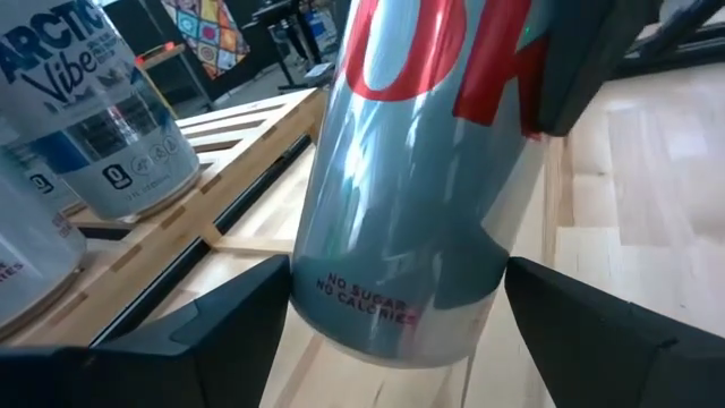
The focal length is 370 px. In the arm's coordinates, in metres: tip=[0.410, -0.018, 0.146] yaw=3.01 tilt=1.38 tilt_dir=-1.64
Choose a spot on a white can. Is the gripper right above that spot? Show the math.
White can: at (41, 241)
Going straight down, the gripper lands at: (399, 271)
Gap right in the image ≈ -0.128 m
Gap up in the image ≈ 0.024 m
Image right, in the arm's axes = (cos(yaw), sin(yaw)) = (cos(3.01), sin(3.01)) = (-0.991, 0.131)
Image up, in the arm's axes = (-sin(yaw), cos(yaw)) = (-0.131, -0.991)
Move = gap right × image right + gap up × image up = -0.128 × (-0.991, 0.131) + 0.024 × (-0.131, -0.991) = (0.124, -0.041) m
Target = tip + move = (0.410, -0.018) + (0.124, -0.041) = (0.534, -0.059) m
Distance to move = √(0.124² + (-0.041)²) = 0.131 m
Lined up (within 0.02 m)? 0.131 ≥ 0.02, so no
